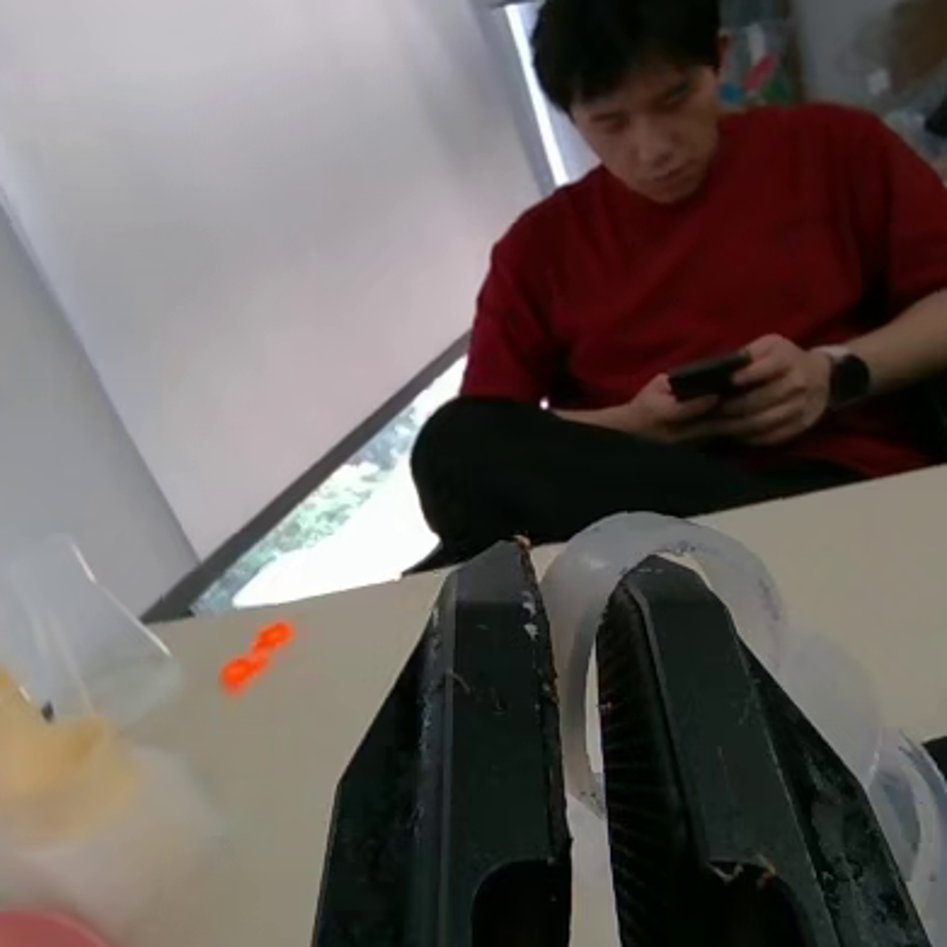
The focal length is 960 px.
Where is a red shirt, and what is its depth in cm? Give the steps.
Pixel: (819, 228)
Endpoints: (477, 312), (945, 186)
Size in pixels = sqrt((945 - 477)^2 + (312 - 186)^2) = 485 px
Real size: about 53.0 cm
Depth = focal length * real size / size in pixels = 960 * 53.0 / 485 = 104.9 cm
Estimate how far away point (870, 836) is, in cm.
6.5
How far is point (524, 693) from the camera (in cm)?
7.1
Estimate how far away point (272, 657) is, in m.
0.64
